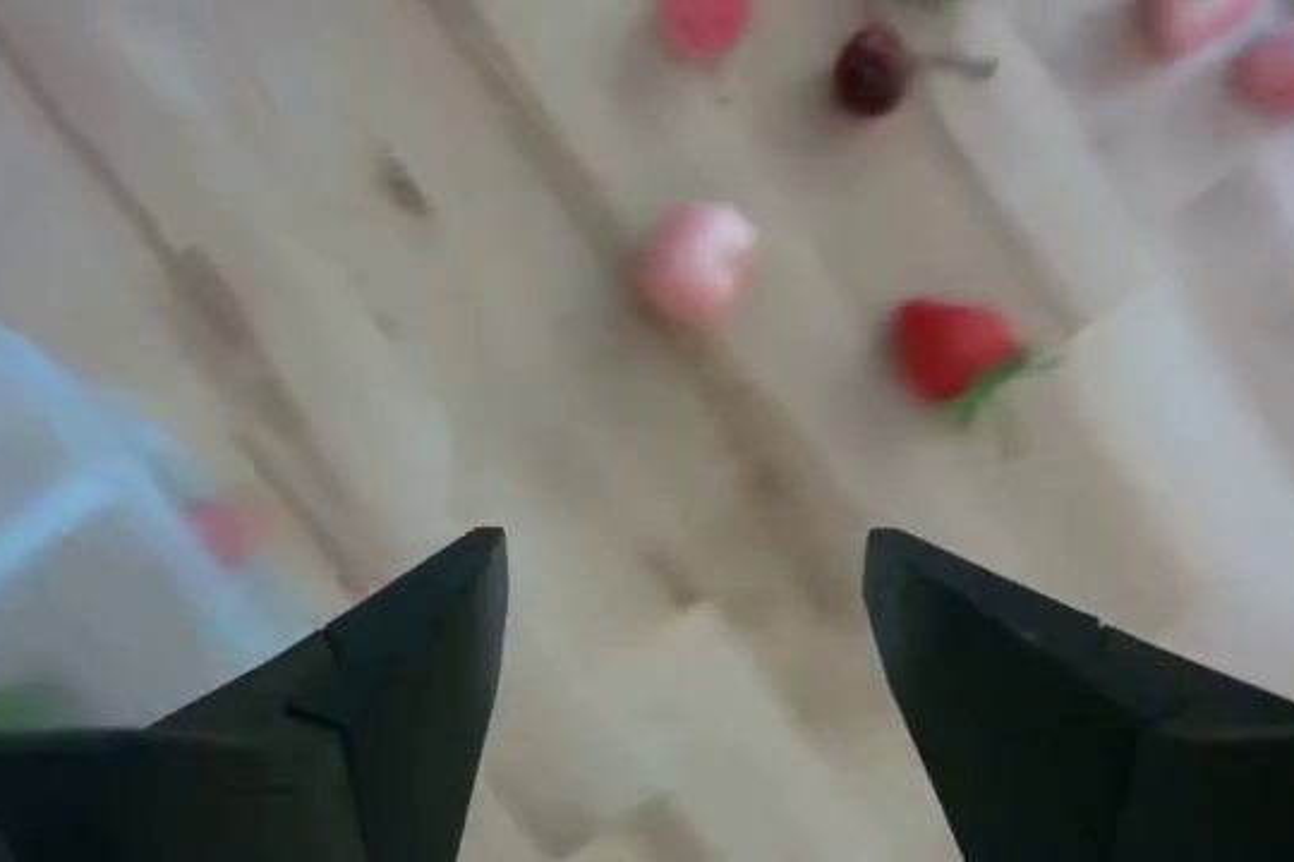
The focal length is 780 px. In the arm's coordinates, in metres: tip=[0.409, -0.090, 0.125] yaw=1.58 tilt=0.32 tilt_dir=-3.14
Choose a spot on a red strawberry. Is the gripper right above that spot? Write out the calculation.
Red strawberry: at (959, 350)
Where the gripper would land: (670, 476)
Gap right in the picture ~ 0.086 m
Gap up in the picture ~ 0.038 m
Picture right, in the arm's axes = (cos(yaw), sin(yaw)) = (cos(1.58), sin(1.58)) = (-0.009, 1.000)
Picture up, in the arm's axes = (-sin(yaw), cos(yaw)) = (-1.000, -0.009)
Move = gap right * picture right + gap up * picture up = 0.086 * (-0.009, 1.000) + 0.038 * (-1.000, -0.009) = (-0.039, 0.086) m
Goal = tip + move = (0.409, -0.090) + (-0.039, 0.086) = (0.370, -0.004) m
Distance to move = sqrt((-0.039)**2 + 0.086**2) = 0.094 m
Lined up (within 0.02 m)? 0.094 >= 0.02, so no
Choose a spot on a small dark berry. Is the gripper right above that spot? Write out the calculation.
Small dark berry: at (873, 68)
Where the gripper would land: (670, 476)
Gap right in the picture ~ 0.060 m
Gap up in the picture ~ 0.122 m
Picture right, in the arm's axes = (cos(yaw), sin(yaw)) = (cos(1.58), sin(1.58)) = (-0.009, 1.000)
Picture up, in the arm's axes = (-sin(yaw), cos(yaw)) = (-1.000, -0.009)
Move = gap right * picture right + gap up * picture up = 0.060 * (-0.009, 1.000) + 0.122 * (-1.000, -0.009) = (-0.123, 0.059) m
Goal = tip + move = (0.409, -0.090) + (-0.123, 0.059) = (0.286, -0.031) m
Distance to move = sqrt((-0.123)**2 + 0.059**2) = 0.136 m
Lined up (within 0.02 m)? 0.136 >= 0.02, so no
